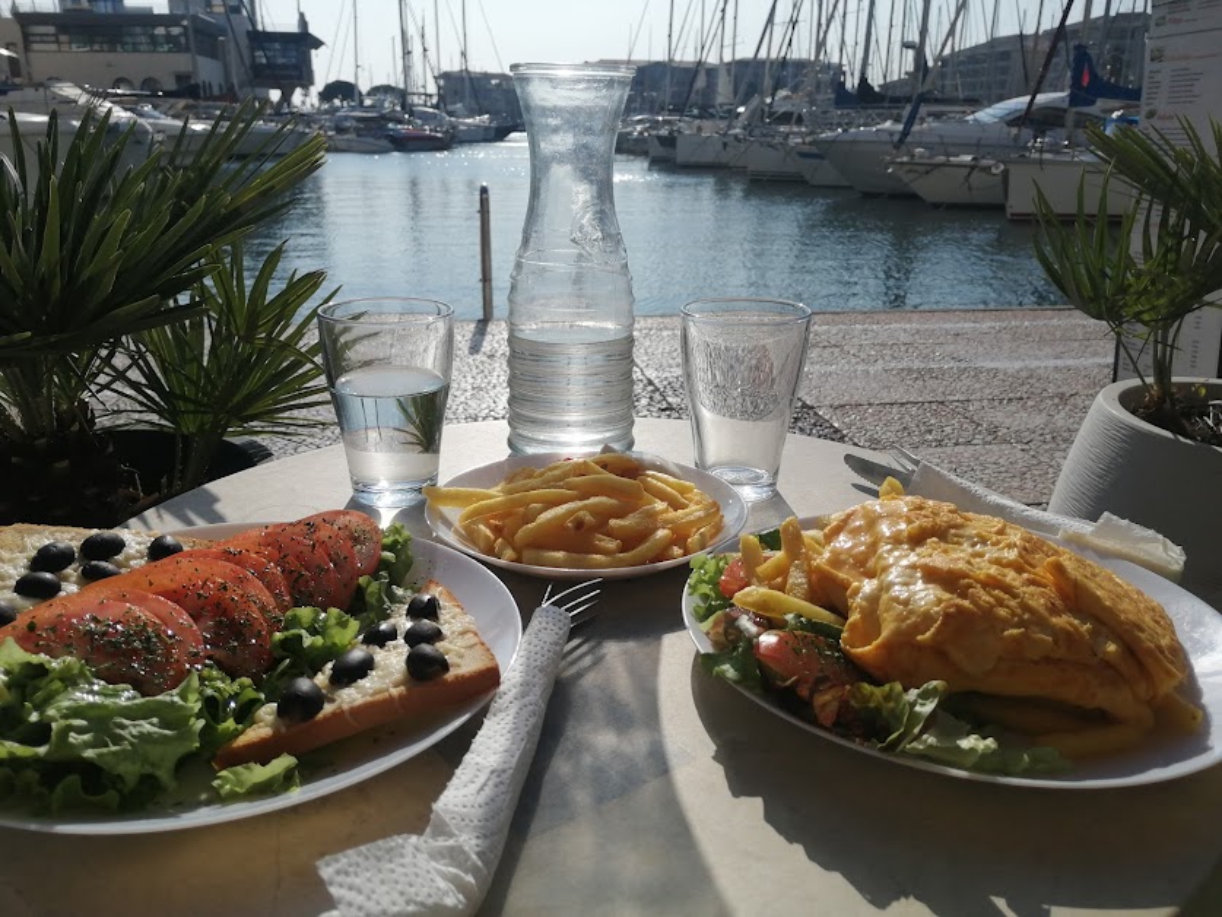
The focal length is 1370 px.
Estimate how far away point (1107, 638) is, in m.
0.611
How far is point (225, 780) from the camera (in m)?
0.564
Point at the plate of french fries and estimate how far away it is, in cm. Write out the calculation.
Position in the image: (584, 514)
Opposite edges: (427, 514), (745, 514)
Size in the image = 745 − 427 = 318 px
True size ≈ 17.7 cm
Distance from the camera = focal length × true size / size in the image = 1370 × 17.7 / 318 = 76.3 cm
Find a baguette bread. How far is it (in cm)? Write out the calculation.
Position in the image: (377, 691)
Opposite edges: (216, 767), (482, 641)
Size in the image = √((482 − 216)² + (767 − 641)²) = 294 px
True size ≈ 13.0 cm
Distance from the camera = focal length × true size / size in the image = 1370 × 13.0 / 294 = 60.6 cm
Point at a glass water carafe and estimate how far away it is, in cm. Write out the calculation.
Position in the image: (571, 266)
Opposite edges: (571, 64), (571, 453)
Size in the image = 453 − 64 = 389 px
True size ≈ 26.0 cm
Distance from the camera = focal length × true size / size in the image = 1370 × 26.0 / 389 = 91.6 cm
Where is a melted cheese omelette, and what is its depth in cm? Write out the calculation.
Position in the image: (993, 611)
Opposite edges: (824, 552), (1186, 675)
Size in the image = √((1186 − 824)² + (675 − 552)²) = 382 px
True size ≈ 17.2 cm
Distance from the camera = focal length × true size / size in the image = 1370 × 17.2 / 382 = 61.7 cm
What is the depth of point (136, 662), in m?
0.584
